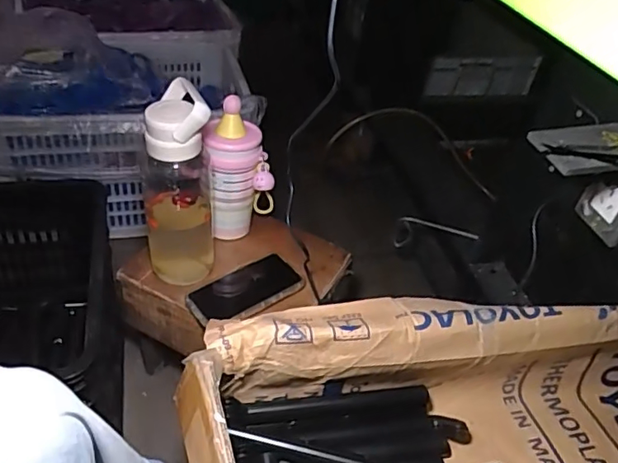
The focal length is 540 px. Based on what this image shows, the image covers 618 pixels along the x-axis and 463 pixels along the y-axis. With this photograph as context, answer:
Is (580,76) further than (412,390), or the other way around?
(580,76)

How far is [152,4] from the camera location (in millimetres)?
1351

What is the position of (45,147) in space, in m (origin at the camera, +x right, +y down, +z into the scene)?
(-0.479, -0.154, 0.971)

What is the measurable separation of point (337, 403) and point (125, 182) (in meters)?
0.667

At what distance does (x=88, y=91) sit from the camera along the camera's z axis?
0.959 meters

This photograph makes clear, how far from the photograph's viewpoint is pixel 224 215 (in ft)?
2.689

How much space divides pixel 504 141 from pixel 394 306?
42.58 inches

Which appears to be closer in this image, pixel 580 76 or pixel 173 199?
pixel 173 199

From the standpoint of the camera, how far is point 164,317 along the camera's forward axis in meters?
0.775

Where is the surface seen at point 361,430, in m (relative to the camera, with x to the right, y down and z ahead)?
(0.060, 0.229, 0.628)

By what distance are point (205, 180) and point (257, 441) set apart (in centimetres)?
37.7

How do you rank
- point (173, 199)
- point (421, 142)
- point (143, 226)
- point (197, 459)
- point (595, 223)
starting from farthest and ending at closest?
point (421, 142)
point (143, 226)
point (173, 199)
point (595, 223)
point (197, 459)

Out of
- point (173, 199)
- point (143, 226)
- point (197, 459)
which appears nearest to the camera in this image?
point (197, 459)

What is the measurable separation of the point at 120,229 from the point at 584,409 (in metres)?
0.911

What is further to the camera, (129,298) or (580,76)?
(580,76)

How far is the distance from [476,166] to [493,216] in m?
0.732

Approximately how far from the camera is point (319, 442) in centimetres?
61.1

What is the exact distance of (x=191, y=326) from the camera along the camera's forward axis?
0.758m

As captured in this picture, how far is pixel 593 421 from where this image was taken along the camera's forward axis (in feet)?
2.312

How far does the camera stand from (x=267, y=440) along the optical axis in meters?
0.580

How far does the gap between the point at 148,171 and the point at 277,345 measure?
1.993 ft

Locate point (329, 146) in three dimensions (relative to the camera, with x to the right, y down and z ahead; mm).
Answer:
(50, -209, 1337)

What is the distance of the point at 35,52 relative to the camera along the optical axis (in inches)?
41.82
